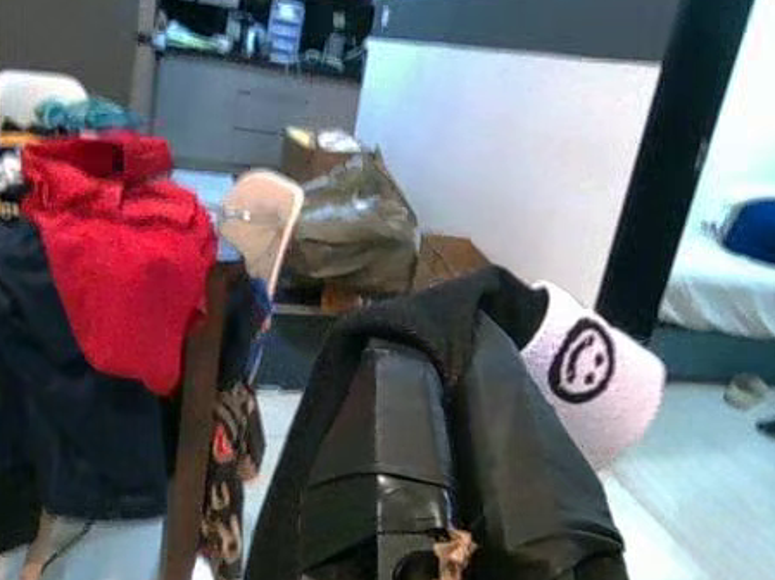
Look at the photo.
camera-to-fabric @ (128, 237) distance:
70.1 cm
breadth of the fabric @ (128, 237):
17.3 cm
